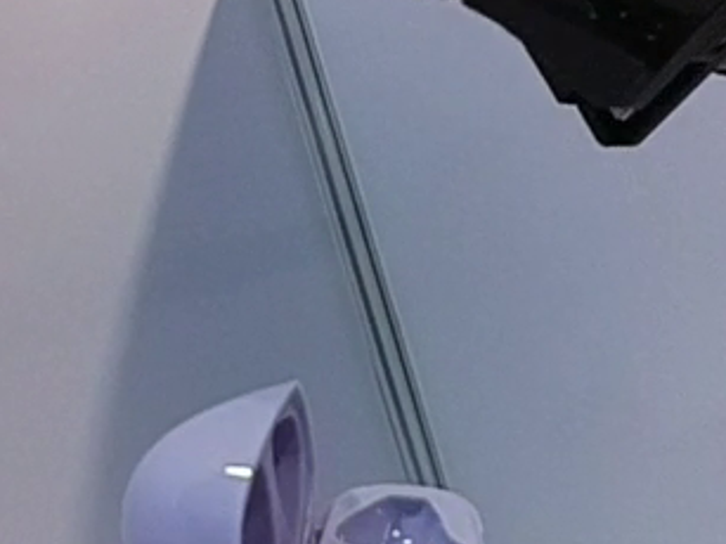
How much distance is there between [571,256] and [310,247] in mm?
275

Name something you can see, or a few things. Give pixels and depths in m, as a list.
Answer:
- metal post [348,230]: 0.916 m

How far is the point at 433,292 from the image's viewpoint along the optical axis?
89.5 cm

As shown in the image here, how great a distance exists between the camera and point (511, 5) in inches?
7.15

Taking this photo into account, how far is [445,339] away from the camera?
2.941 feet

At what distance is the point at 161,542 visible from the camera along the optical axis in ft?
0.238

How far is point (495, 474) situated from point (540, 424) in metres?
0.088

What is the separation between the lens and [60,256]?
1.954 feet

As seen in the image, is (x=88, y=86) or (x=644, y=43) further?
(x=88, y=86)

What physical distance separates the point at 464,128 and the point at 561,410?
1.039 ft

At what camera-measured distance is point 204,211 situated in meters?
0.740

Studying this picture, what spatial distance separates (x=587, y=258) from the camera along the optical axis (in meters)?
0.789

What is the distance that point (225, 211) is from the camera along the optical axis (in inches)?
30.20

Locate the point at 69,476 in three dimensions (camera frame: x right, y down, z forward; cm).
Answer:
(-21.8, 14.9, 55.6)

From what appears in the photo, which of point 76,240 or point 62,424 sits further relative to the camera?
point 76,240

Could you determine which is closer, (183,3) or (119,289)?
(119,289)

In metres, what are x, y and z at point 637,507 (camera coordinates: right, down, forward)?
(0.294, 0.251, 0.802)

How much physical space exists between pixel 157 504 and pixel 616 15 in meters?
0.171
